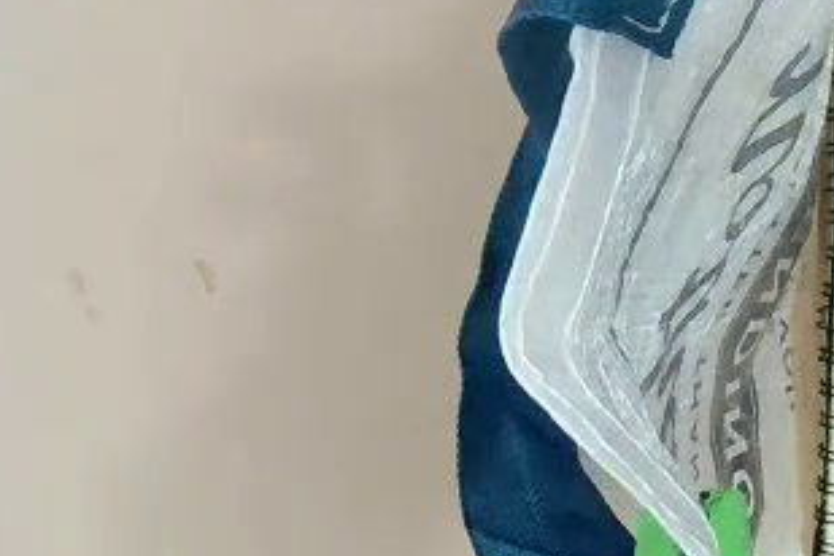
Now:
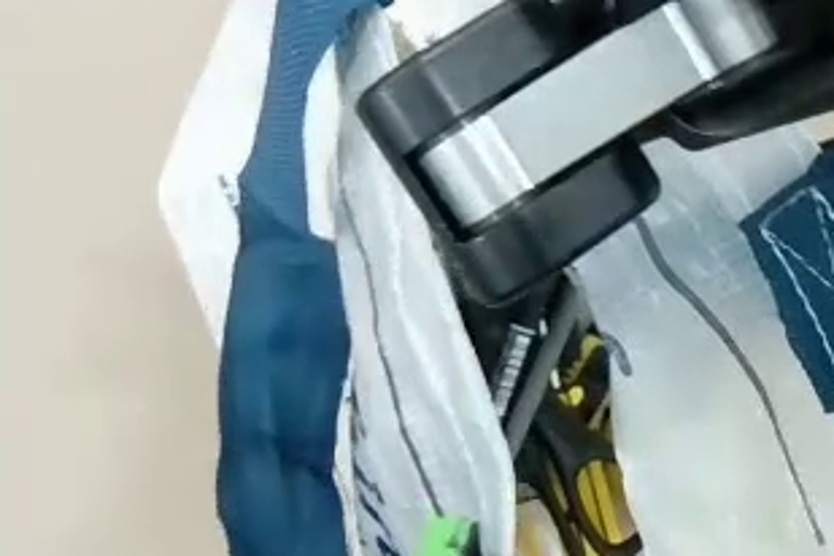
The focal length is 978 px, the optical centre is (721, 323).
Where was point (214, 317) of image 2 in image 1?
[570, 114]
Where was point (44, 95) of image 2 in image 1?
out of view
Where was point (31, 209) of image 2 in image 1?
out of view
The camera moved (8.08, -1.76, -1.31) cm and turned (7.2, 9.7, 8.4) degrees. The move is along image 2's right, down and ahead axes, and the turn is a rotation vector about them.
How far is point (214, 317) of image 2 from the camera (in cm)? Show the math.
Match in image 1: (570, 114)
Lens distortion: too large to triangulate
Depth ≈ 35.4 cm
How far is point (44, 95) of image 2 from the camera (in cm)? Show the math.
Match in image 1: out of view, so can't triangulate
Depth ≈ 33.1 cm
